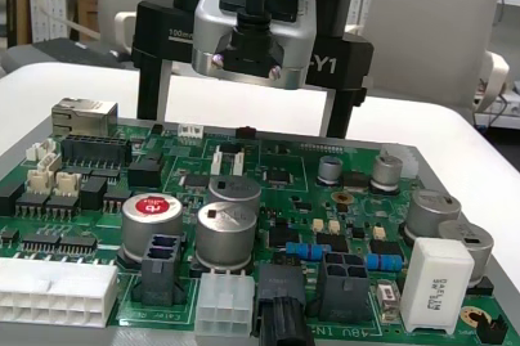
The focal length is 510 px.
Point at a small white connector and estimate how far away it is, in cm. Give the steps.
Pixel: (222, 306)
Opposite edges: (224, 274), (224, 336)
Size in the image = 336 - 274 = 62 px
True size ~ 1.6 cm
Depth = focal length * true size / size in the image = 510 * 1.6 / 62 = 13.2 cm
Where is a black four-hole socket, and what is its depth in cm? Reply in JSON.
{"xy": [343, 284], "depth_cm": 13.6}
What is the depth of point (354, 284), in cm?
13.6
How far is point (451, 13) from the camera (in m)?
1.839
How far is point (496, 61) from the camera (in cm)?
162.3
